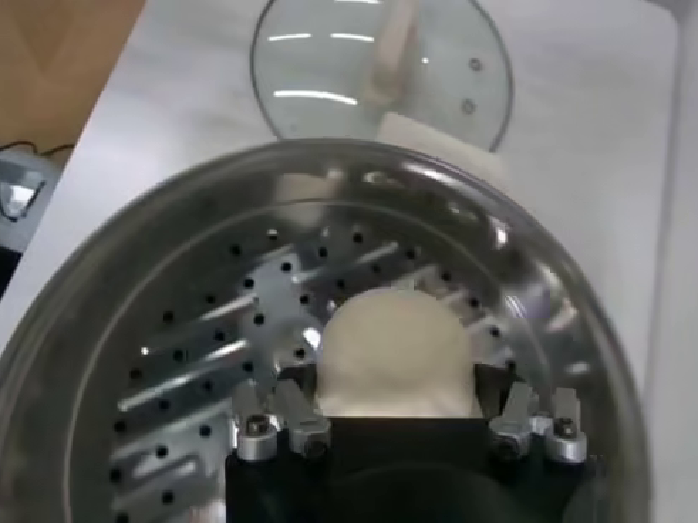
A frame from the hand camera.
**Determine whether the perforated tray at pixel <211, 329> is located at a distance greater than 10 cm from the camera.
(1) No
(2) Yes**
2

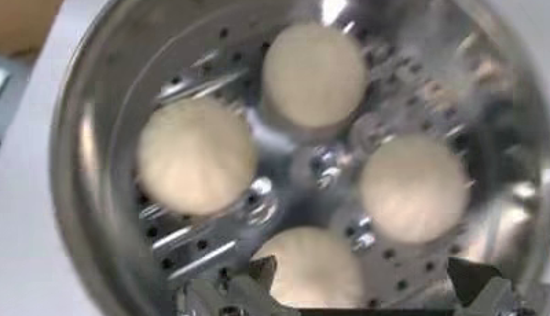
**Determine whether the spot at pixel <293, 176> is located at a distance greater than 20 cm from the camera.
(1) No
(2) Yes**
2

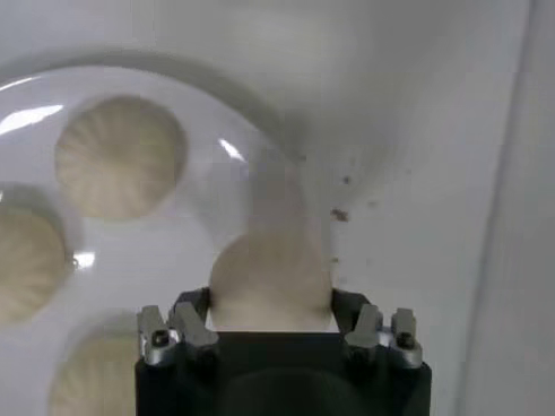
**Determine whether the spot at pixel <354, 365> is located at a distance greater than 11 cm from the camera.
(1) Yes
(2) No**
1

